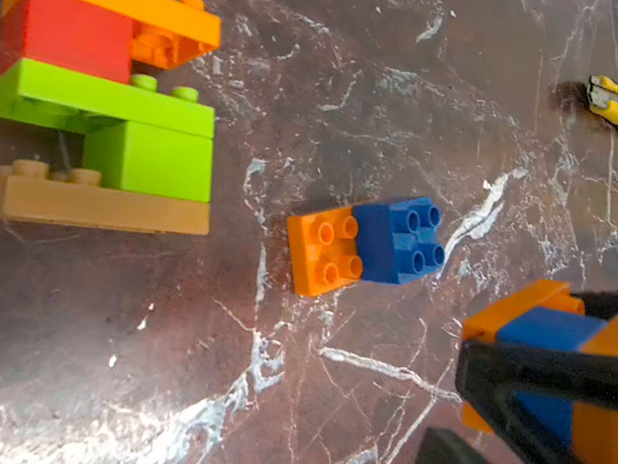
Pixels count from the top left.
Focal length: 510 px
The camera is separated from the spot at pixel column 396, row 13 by 0.293 meters.
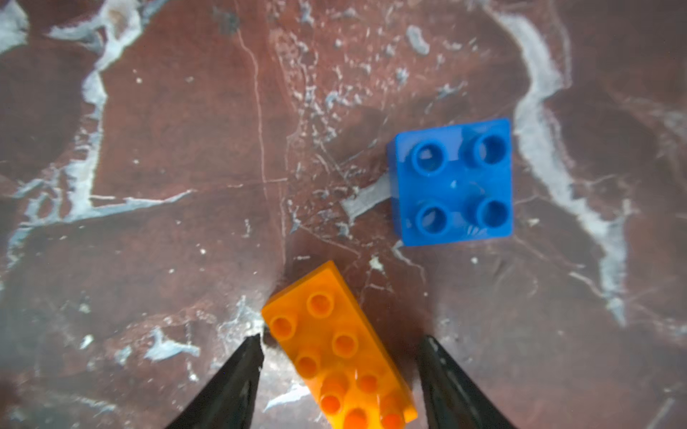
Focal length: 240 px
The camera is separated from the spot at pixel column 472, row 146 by 0.073 meters.
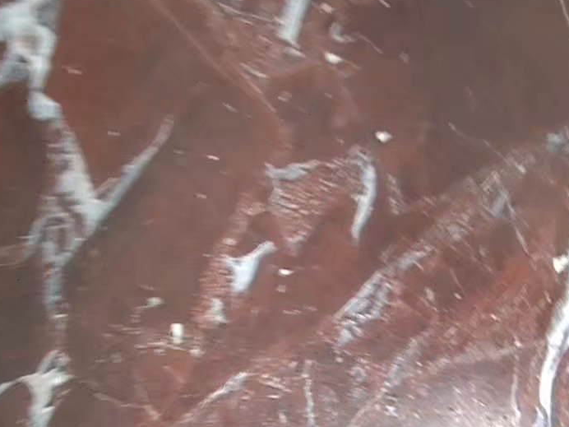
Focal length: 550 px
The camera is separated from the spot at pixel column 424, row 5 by 0.285 meters.
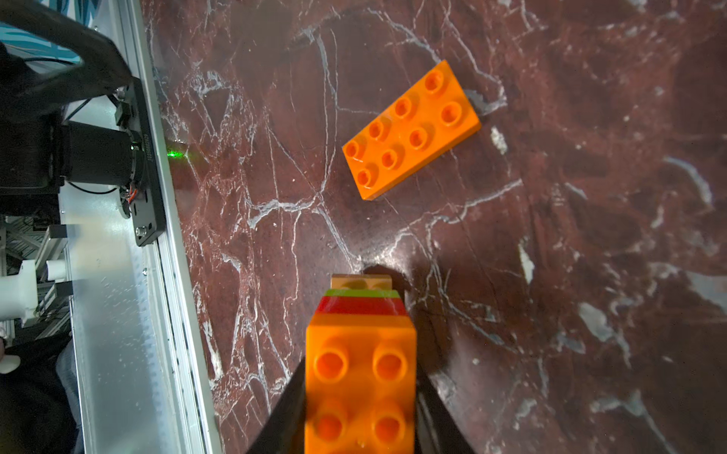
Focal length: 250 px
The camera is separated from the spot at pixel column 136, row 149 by 0.282 meters.
